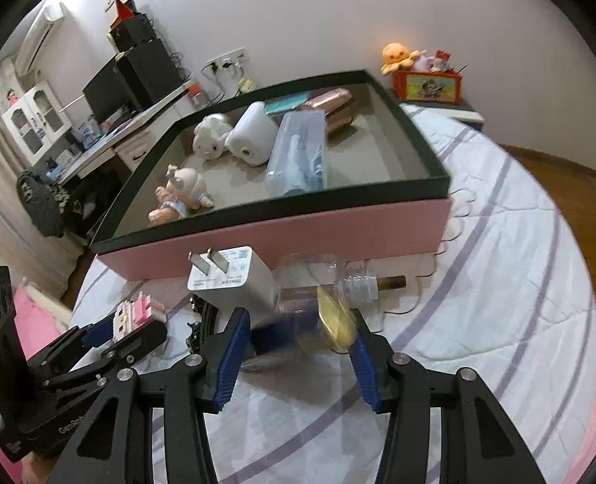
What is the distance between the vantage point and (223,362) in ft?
0.237

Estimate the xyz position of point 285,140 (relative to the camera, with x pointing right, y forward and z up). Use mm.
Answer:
(-8, 140, 63)

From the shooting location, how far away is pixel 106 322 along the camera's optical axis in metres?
0.148

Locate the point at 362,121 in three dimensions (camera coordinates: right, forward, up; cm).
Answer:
(7.6, 25.1, 14.3)

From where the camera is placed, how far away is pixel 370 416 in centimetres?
9.3

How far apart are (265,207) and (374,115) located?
0.216m

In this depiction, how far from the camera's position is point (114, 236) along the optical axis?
19.0 centimetres

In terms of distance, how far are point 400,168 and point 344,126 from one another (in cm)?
9.0

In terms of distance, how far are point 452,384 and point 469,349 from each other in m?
0.054

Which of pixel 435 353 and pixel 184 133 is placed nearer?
pixel 435 353

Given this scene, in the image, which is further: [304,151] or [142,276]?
[142,276]

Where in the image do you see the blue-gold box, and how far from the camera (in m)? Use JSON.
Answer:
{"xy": [300, 334], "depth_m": 0.094}

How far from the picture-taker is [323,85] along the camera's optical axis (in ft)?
0.836

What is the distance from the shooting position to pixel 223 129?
0.256m

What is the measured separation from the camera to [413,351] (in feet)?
0.351

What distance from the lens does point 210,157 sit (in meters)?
0.275

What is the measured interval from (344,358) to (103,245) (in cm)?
20.5

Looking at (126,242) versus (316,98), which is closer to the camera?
(126,242)
